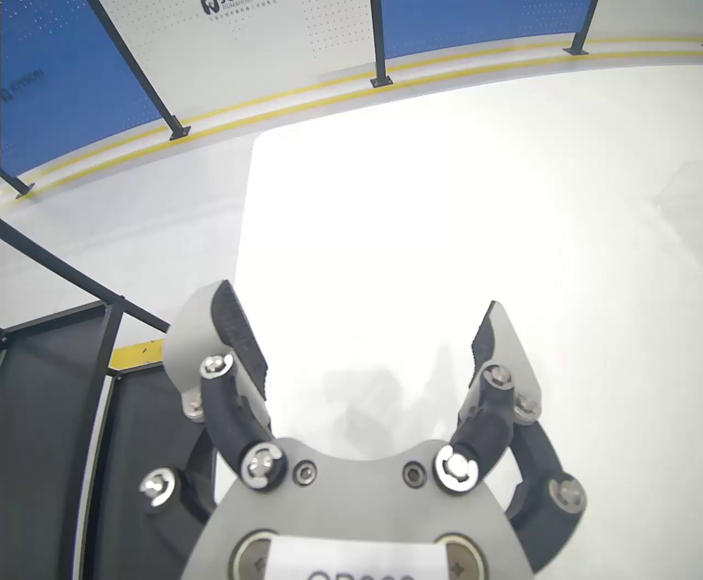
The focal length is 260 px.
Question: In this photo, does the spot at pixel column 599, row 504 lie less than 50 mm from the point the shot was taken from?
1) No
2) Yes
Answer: 1

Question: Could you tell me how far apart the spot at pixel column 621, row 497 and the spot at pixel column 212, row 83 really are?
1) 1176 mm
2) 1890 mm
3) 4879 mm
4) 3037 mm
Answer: 2

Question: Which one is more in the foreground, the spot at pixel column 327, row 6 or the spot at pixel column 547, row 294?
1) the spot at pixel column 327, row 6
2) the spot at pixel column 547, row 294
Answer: 2

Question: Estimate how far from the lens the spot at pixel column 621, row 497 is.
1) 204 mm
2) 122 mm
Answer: 2

